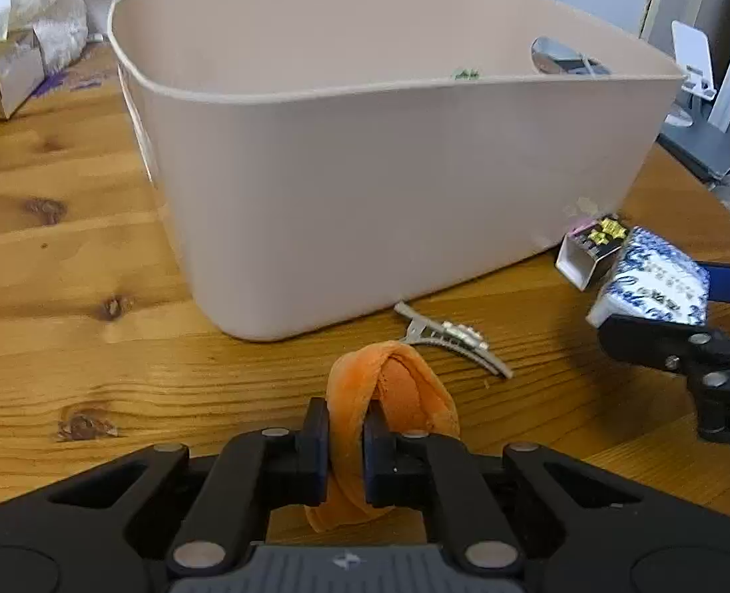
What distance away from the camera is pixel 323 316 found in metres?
0.204

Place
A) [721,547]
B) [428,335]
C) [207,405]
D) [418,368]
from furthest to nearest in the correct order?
[428,335] > [207,405] > [418,368] > [721,547]

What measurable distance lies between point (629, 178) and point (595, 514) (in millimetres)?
246

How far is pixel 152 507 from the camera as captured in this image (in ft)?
0.239

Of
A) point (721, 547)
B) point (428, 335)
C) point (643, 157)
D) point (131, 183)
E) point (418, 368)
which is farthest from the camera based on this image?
point (131, 183)

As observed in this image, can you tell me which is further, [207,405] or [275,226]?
[207,405]

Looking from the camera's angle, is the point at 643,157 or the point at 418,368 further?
the point at 643,157

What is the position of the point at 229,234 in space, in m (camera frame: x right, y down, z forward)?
(-0.043, -0.020, 0.155)

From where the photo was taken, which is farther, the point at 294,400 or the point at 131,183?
the point at 131,183

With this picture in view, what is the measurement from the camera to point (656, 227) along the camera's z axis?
317 mm

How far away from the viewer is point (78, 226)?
0.252 meters

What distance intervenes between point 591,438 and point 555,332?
60mm

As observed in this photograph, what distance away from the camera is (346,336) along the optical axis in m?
0.218

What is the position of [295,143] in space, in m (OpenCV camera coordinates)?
(-0.019, -0.042, 0.131)

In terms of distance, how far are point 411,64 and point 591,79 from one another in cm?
21.6

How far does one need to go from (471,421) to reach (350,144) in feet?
0.394

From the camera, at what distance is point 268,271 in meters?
0.169

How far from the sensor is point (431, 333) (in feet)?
0.707

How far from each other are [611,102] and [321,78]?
0.209 metres

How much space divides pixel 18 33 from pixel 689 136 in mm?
827

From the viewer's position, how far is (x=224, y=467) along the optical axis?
3.39 inches

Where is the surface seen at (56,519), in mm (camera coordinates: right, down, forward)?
(-47, 34, 60)

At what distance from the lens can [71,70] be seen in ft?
1.383
